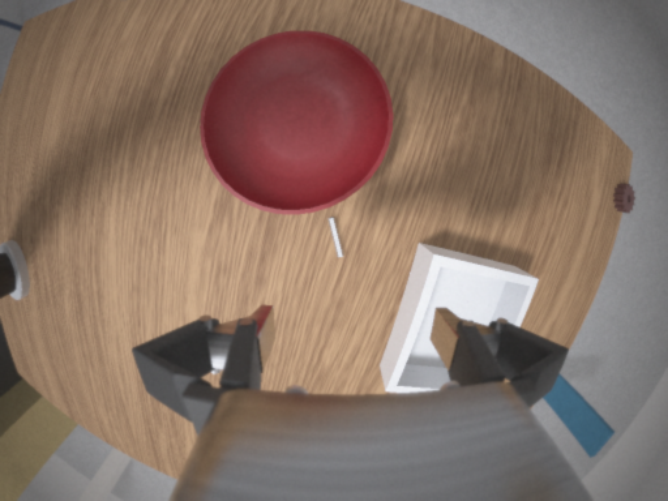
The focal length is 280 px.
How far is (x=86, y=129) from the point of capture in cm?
19.2

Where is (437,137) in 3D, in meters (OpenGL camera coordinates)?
(0.082, 0.089, -0.199)

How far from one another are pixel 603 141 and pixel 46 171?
643mm

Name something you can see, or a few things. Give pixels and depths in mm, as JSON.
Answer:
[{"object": "bowl", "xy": [296, 121], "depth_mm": 194}, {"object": "gear", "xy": [624, 197], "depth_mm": 189}, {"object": "tray", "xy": [458, 298], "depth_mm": 228}]

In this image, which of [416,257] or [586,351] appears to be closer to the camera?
[416,257]

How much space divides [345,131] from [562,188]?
0.217 metres

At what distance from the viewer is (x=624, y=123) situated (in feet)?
2.959

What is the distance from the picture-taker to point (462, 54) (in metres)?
0.180

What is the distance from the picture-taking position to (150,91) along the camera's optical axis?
0.187 meters

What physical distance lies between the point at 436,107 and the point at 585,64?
5.580ft

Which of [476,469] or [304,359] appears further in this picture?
[304,359]

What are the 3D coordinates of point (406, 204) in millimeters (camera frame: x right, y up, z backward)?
(56, 36, -212)

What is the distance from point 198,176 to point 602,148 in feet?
1.339

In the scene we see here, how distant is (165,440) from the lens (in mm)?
290

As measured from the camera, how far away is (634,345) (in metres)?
1.284

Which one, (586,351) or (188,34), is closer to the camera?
(188,34)

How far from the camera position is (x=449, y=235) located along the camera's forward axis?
21.8 cm

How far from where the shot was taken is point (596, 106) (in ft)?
2.947
